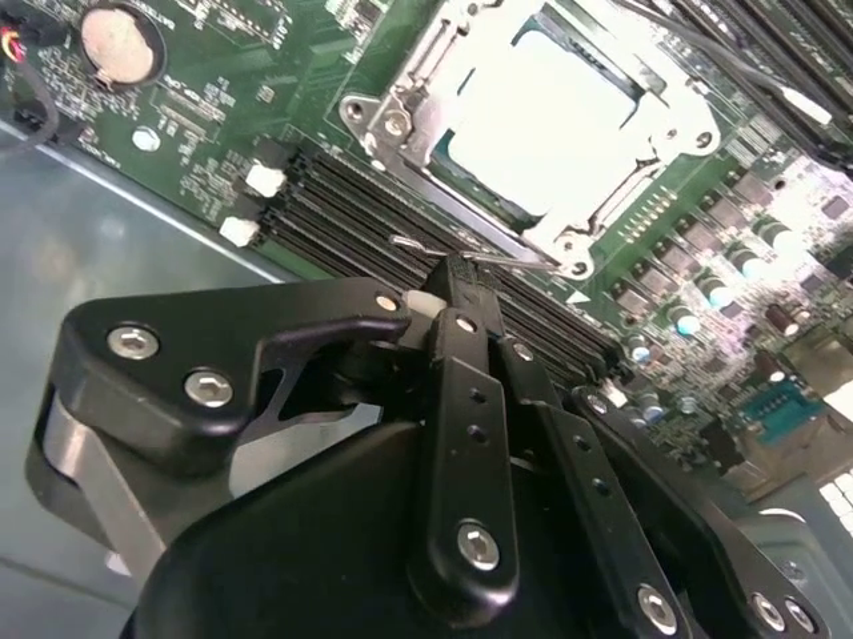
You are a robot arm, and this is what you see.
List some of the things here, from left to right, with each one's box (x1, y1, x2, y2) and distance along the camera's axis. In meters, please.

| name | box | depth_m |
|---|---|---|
| green motherboard | [29, 0, 853, 463] | 0.185 |
| black memory slot | [265, 156, 622, 383] | 0.181 |
| cylindrical capacitor | [624, 407, 648, 429] | 0.219 |
| cylindrical capacitor | [626, 335, 652, 365] | 0.199 |
| cylindrical capacitor | [637, 391, 665, 425] | 0.214 |
| cylindrical capacitor | [669, 306, 701, 337] | 0.191 |
| black memory slot | [676, 0, 822, 156] | 0.158 |
| cylindrical capacitor | [677, 395, 700, 415] | 0.219 |
| cylindrical capacitor | [697, 276, 734, 310] | 0.184 |
| black memory slot | [708, 0, 853, 121] | 0.150 |
| cylindrical capacitor | [729, 249, 766, 281] | 0.178 |
| cylindrical capacitor | [754, 350, 786, 383] | 0.201 |
| cylindrical capacitor | [758, 221, 804, 256] | 0.172 |
| cylindrical capacitor | [765, 305, 800, 337] | 0.189 |

